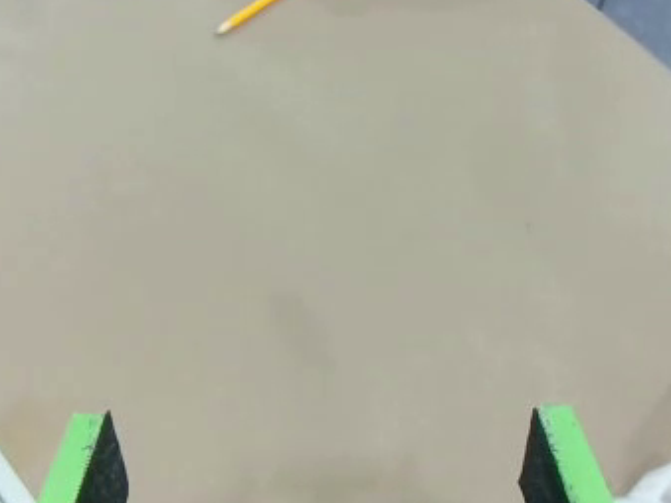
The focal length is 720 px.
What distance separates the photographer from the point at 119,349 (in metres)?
0.479

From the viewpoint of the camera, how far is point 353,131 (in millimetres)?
538

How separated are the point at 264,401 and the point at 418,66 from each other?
11.25 inches

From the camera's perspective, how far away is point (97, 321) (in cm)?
48.5

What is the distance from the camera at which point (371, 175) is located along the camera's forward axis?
526 mm

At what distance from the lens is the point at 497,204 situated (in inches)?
20.47

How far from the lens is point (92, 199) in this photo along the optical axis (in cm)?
51.6

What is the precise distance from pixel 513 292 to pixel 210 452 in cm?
23.5

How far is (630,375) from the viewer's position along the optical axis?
1.570ft

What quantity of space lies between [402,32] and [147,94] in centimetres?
21.3

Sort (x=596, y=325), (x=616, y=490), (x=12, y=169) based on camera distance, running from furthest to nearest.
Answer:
(x=12, y=169) > (x=596, y=325) > (x=616, y=490)

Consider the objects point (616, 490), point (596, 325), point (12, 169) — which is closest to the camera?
point (616, 490)

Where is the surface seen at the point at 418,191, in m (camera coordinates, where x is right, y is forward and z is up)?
(0.061, 0.523, 0.044)

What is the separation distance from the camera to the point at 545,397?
0.473 metres

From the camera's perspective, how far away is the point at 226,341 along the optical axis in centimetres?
48.3

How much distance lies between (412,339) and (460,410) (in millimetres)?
58

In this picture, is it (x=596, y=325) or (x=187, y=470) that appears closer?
(x=187, y=470)

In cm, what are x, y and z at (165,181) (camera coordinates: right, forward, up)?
(-12.6, 52.1, 5.2)

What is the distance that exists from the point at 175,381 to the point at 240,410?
4.9cm

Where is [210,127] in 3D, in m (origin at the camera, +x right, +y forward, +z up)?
(-0.095, 0.537, 0.094)

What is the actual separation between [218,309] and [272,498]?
0.435ft

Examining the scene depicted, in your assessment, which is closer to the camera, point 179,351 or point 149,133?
point 179,351

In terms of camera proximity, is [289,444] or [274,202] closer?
[289,444]
